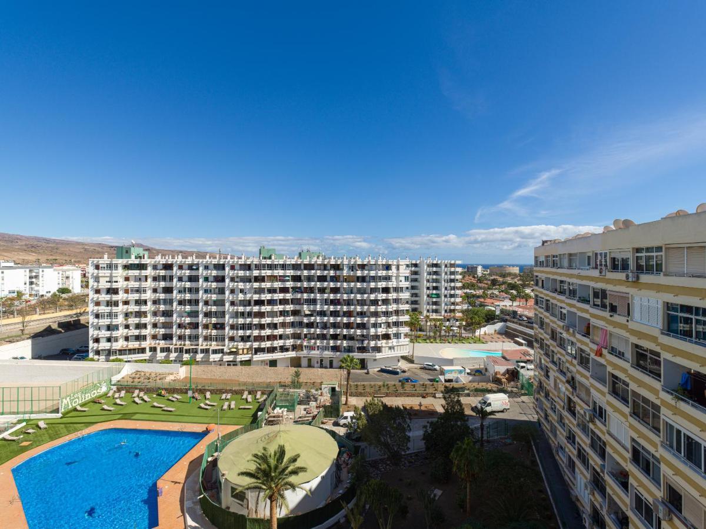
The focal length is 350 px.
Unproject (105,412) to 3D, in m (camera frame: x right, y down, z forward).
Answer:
(-33.97, 20.40, 47.50)

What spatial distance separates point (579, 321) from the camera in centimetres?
2584

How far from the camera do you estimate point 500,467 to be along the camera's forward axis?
26.8 m

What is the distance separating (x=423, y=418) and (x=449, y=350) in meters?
32.9

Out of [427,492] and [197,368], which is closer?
[427,492]

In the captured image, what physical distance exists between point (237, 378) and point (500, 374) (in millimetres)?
46046

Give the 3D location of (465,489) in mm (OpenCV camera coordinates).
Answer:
(9052, 18223, 27938)

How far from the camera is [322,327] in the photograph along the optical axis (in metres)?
71.8

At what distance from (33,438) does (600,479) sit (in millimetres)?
56882

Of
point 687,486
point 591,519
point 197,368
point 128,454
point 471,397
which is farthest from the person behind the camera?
point 197,368

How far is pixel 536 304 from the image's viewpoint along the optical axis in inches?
1494

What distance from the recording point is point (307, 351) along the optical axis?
71688 mm

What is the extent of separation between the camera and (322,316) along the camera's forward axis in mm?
71750

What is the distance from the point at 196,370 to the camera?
6269 centimetres

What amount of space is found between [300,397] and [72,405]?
3144 centimetres

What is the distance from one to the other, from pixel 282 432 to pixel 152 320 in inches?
2089

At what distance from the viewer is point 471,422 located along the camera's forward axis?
44250 millimetres

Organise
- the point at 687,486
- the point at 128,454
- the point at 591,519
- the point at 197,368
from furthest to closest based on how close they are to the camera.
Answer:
the point at 197,368 > the point at 128,454 > the point at 591,519 > the point at 687,486

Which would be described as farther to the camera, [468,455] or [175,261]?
[175,261]

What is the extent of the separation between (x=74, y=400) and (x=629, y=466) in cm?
6200

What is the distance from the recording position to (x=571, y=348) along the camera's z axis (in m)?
27.3

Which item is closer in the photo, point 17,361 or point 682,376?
point 682,376

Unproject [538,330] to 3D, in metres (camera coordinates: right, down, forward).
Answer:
(19.79, 7.08, 37.00)
